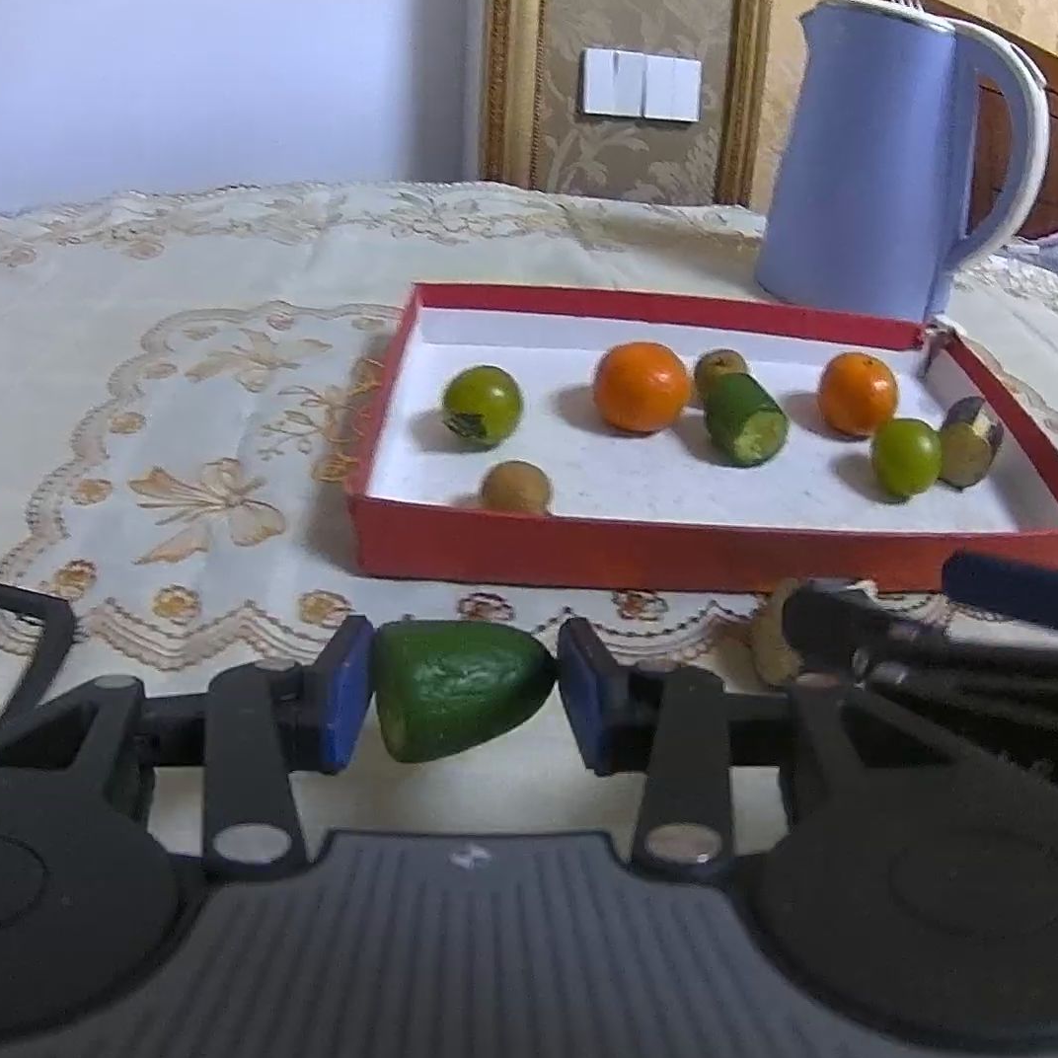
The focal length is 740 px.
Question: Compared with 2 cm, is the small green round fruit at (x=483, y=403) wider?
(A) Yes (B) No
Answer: A

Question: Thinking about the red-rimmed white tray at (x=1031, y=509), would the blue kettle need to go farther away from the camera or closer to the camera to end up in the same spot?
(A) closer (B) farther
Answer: A

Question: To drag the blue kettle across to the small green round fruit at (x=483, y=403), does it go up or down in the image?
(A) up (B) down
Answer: B

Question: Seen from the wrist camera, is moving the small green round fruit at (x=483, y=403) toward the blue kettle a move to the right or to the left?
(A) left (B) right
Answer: B

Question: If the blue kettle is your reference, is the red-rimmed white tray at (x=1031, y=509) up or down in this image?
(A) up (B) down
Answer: B

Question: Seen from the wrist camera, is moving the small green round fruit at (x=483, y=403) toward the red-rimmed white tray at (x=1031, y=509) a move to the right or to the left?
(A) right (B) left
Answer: A

